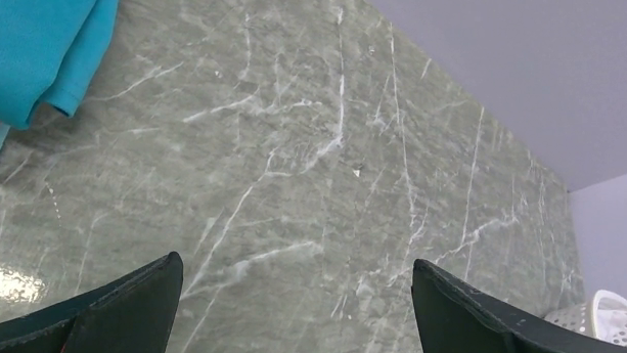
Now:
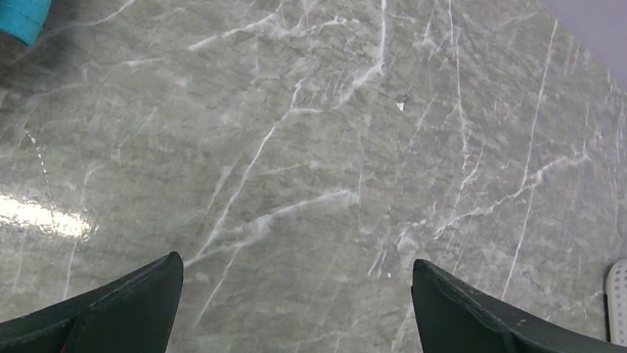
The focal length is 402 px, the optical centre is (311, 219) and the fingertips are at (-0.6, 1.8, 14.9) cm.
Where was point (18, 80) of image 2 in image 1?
[43, 141]
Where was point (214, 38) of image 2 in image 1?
[204, 113]
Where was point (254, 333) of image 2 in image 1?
out of view
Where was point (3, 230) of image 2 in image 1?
[19, 266]
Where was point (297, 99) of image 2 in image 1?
[271, 164]
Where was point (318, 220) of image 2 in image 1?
[288, 267]
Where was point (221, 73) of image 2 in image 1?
[208, 141]
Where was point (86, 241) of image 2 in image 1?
[89, 278]
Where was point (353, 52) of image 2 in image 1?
[317, 128]
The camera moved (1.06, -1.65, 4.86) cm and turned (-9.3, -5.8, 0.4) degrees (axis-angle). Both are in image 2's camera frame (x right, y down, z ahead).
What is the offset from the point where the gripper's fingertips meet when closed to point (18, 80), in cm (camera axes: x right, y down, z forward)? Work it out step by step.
In image 1: (43, 141)
Lens distortion: small
Without the rotation = (43, 141) rotated by (9.3, 5.8, -0.4) degrees = (87, 79)
Parallax in x = 87 - 18 = 69 px
Pixels from centre = 87 - 311 = -224 px
Depth = (focal length * move right - pixels from centre * move ahead) / parallax = (402 * 1.06 - (-224) * 4.86) / 69 = (426.12 - (-1088.64)) / 69 = 1514.76 / 69 = 22.0 cm
Right of the camera ~ -16.3 cm
Down from the camera ~ -7.7 cm
Offset = (right, down, depth) - fingertips = (-16.3, -7.7, 22.0) - (-0.6, 1.8, 14.9) = (-15.7, -9.5, 7.1) cm
Between the fingers? no
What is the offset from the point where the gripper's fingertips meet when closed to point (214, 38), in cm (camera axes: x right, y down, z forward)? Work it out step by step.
In image 1: (204, 113)
Lens distortion: small
Without the rotation = (204, 113) rotated by (9.3, 5.8, -0.4) degrees = (241, 43)
Parallax in x = 241 - 214 = 27 px
Pixels from centre = 241 - 311 = -70 px
Depth = (focal length * move right - pixels from centre * move ahead) / parallax = (402 * 1.06 - (-70) * 4.86) / 27 = (426.12 - (-340.2)) / 27 = 766.32 / 27 = 28.4 cm
Right of the camera = (x - centre x) * depth / focal length = (214 - 311) * 28.4 / 402 = -6.9 cm
Down from the camera = (y - centre y) * depth / focal length = (38 - 219) * 28.4 / 402 = -12.8 cm
Offset = (right, down, depth) - fingertips = (-6.9, -12.8, 28.4) - (-0.6, 1.8, 14.9) = (-6.3, -14.6, 13.5) cm
Between the fingers? no
